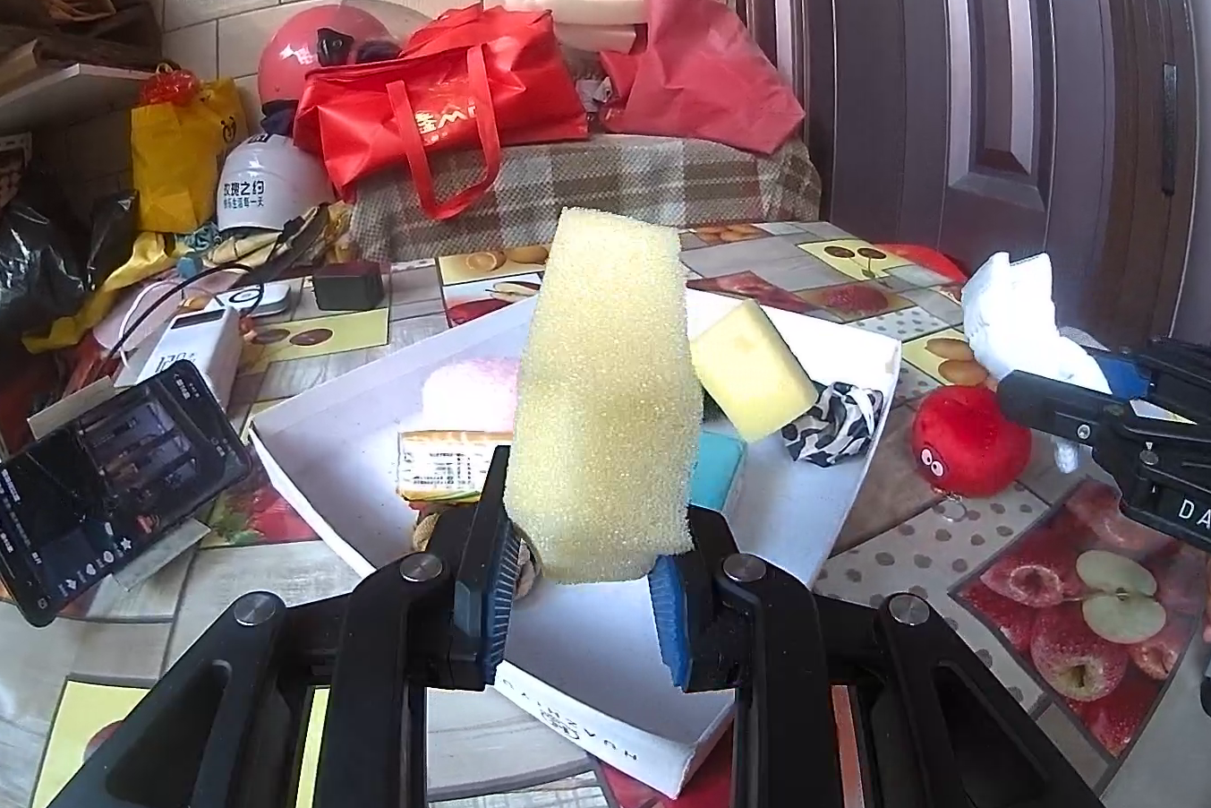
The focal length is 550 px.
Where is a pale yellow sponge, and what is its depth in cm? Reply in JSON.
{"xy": [611, 400], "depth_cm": 7.6}
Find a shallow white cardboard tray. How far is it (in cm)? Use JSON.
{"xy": [582, 664], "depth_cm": 16.7}
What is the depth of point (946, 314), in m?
0.45
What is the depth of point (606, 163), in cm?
77.7
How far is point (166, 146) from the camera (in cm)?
64.1
